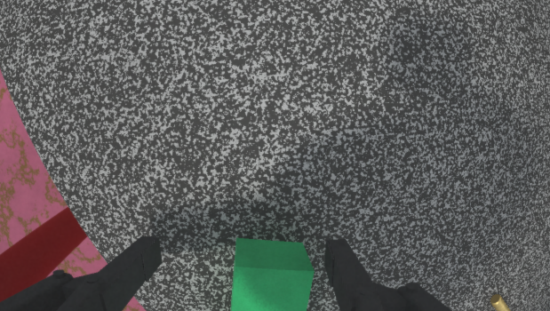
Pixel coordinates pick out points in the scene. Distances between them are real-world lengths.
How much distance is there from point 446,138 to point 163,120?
0.460ft

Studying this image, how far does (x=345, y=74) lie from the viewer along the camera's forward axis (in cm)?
14.1

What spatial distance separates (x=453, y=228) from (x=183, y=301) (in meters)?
0.15

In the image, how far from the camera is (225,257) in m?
0.15

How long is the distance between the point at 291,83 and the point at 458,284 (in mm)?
162

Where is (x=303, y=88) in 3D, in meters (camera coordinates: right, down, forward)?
(0.013, -0.030, 0.140)

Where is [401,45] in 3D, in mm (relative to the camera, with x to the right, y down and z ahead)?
(61, -53, 141)

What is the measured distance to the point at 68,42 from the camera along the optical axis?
12.5cm

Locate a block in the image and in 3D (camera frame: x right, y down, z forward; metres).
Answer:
(268, 299), at (-0.003, 0.061, 0.127)

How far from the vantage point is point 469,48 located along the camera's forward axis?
144 millimetres

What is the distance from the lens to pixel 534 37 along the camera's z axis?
0.482ft

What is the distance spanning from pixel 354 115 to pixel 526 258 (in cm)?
17.7

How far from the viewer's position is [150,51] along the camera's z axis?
0.429 feet

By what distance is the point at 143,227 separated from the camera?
14.5 cm

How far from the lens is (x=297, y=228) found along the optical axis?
0.15 metres
